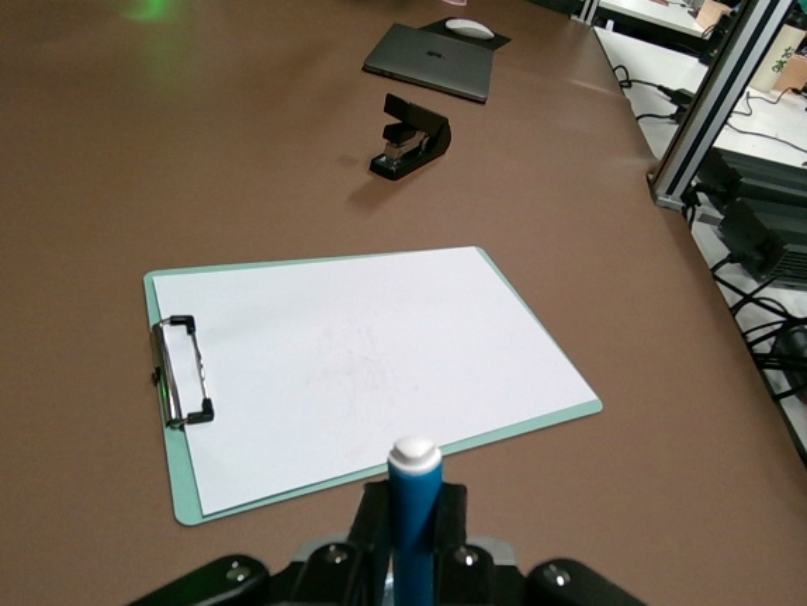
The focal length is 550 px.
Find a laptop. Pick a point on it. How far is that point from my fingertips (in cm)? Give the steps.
Where the fingertips would meet: pixel (417, 519), depth ≈ 16.4 cm
Laptop: pixel (411, 55), depth ≈ 97.1 cm
Forward = object depth - fingertip depth = 97.1 - 16.4 = 80.7 cm
Right of the fingertips ≈ -6.5 cm
Down from the fingertips ≈ -53.8 cm
Distance = √(forward² + right² + down²) = √(80.7² + (-6.5)² + (-53.8)²) = 97.2 cm
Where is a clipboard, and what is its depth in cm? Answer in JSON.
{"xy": [432, 277], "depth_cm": 50.7}
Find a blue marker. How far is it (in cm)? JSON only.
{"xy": [414, 460], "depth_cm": 14.5}
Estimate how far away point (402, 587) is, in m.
0.156
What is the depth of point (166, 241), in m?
0.457
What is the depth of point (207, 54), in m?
0.778
